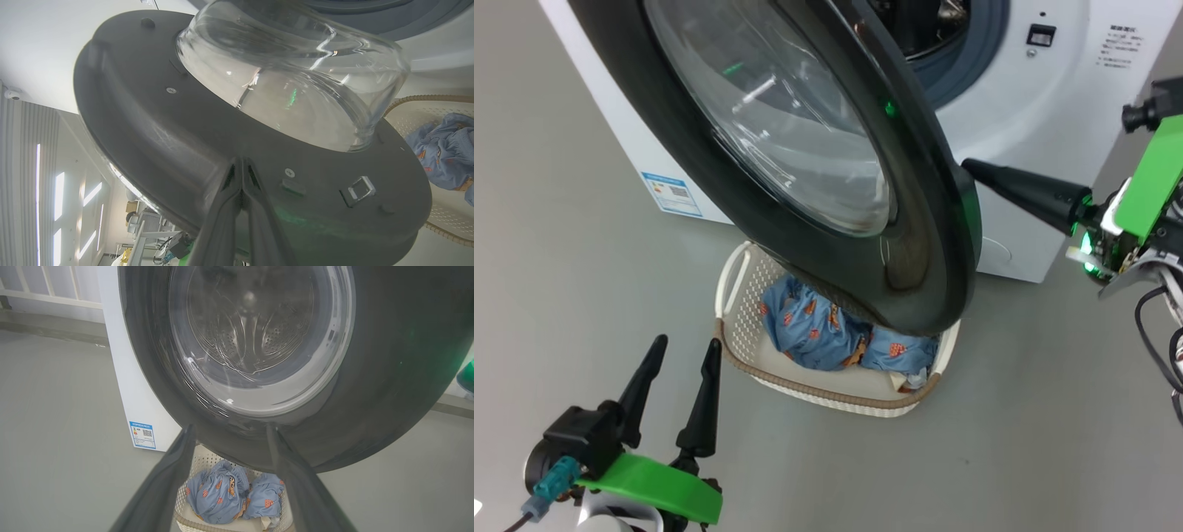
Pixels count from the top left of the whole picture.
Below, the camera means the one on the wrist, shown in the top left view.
Between the surface at (436, 118) and the surface at (424, 31), the one that lies farther from the camera is the surface at (436, 118).
The distance between the camera and the surface at (426, 87) comes out to 15.2 in.
Measured from the camera, the surface at (434, 89) is 14.7 in away.
The surface at (435, 107) appears at a camera distance of 14.1 in.
From where the picture was taken, the surface at (398, 16) is about 10.5 in away.
